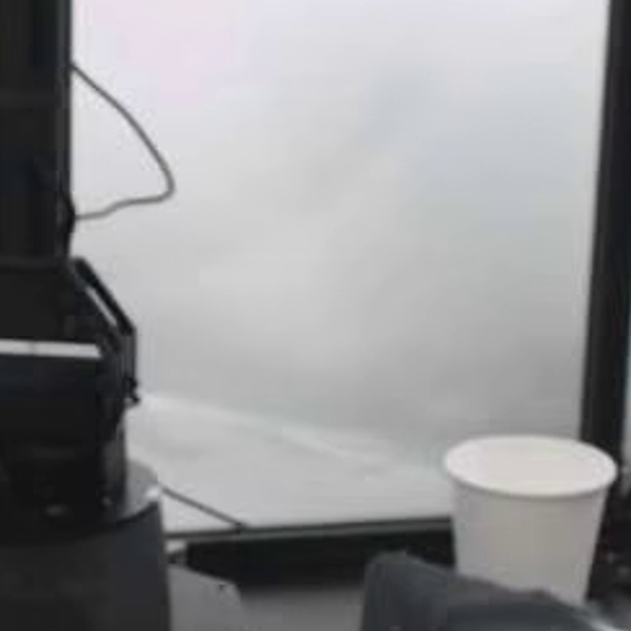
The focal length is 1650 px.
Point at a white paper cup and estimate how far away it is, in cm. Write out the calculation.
Location: (523, 508)
Edge pixels: (450, 490), (598, 527)
Size in the image = √((598 - 450)² + (527 - 490)²) = 153 px
Physical size ≈ 6.7 cm
Distance from the camera = focal length · physical size / size in the image = 1650 · 6.7 / 153 = 72.3 cm
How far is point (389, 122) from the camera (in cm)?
89.2
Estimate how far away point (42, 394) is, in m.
0.66
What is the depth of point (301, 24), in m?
0.88
